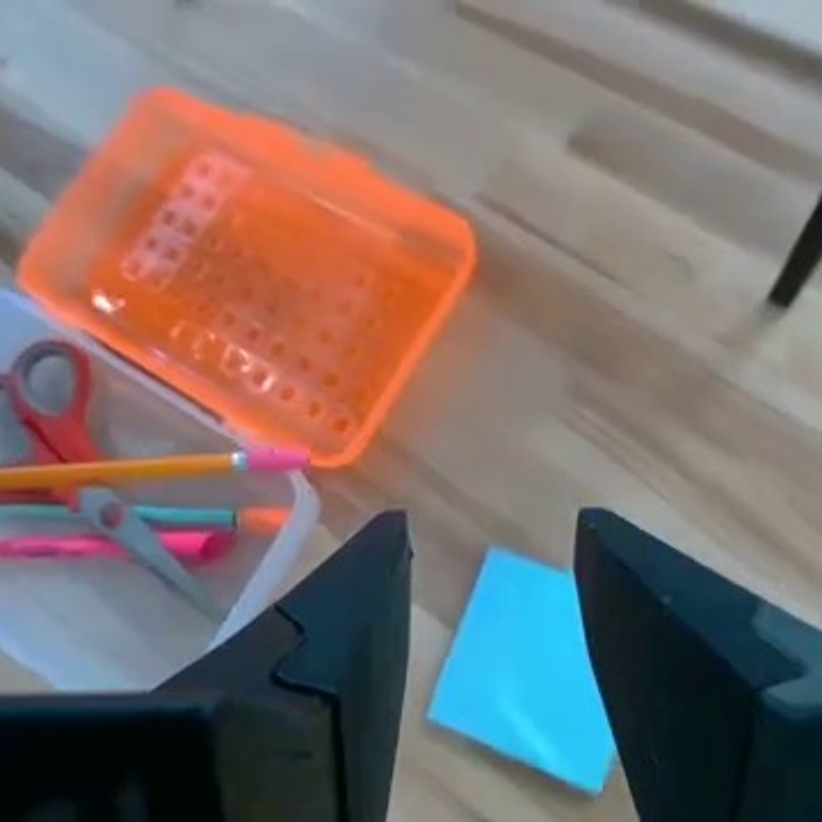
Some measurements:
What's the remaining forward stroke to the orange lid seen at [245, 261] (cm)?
30 centimetres
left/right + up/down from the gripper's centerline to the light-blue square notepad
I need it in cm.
right 2 centimetres; down 16 centimetres
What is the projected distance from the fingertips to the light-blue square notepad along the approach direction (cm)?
15 centimetres
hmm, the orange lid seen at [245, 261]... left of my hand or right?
left
